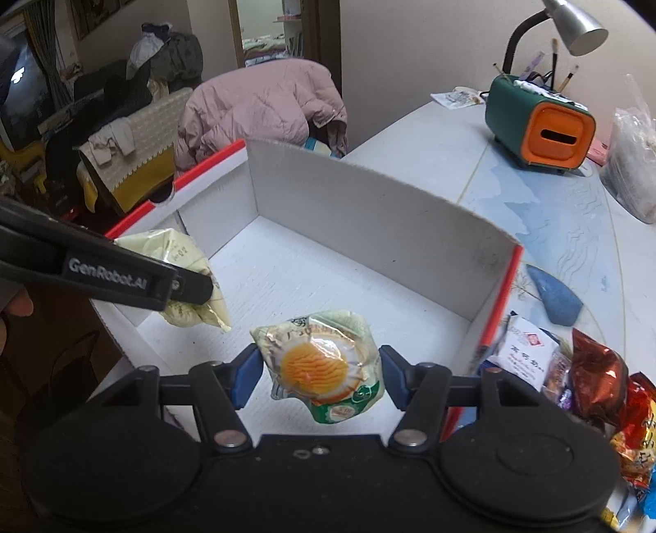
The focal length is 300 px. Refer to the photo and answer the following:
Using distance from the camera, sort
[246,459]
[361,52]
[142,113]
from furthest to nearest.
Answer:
1. [142,113]
2. [361,52]
3. [246,459]

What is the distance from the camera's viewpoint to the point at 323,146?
0.959m

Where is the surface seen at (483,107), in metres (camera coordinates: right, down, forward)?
(0.423, -0.448, 0.627)

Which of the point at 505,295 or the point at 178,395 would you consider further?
the point at 505,295

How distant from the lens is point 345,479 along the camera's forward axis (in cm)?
4.6

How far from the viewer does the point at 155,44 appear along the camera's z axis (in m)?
1.153

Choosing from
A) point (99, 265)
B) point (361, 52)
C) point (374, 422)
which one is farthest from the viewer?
point (361, 52)

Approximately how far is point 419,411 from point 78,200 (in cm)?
222.6

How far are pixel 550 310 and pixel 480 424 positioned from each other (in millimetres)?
299

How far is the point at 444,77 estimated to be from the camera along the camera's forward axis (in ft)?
2.611

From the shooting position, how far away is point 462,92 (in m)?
0.661

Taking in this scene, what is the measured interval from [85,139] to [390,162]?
160.8 cm

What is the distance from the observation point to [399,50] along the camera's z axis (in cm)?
81.3

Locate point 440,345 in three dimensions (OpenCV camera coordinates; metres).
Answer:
(0.105, 0.059, 0.252)

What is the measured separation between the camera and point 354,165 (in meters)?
0.239

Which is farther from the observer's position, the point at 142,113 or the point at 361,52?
the point at 142,113

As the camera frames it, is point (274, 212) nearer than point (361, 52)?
Yes

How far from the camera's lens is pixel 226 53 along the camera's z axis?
1.478 metres

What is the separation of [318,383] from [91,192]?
5.638 feet

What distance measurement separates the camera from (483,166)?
43.4 centimetres

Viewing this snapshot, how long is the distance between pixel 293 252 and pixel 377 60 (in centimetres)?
98.1

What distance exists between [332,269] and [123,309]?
0.711ft

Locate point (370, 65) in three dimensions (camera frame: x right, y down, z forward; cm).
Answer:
(18.0, -79.1, 92.5)
